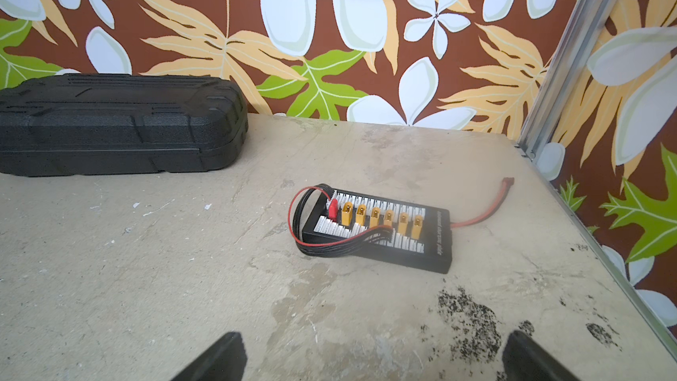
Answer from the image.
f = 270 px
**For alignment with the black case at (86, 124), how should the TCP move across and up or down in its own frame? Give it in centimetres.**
left 29.3 centimetres; up 2.6 centimetres

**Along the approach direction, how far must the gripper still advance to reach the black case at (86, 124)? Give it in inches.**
~8.1 inches

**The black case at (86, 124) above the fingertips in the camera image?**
yes

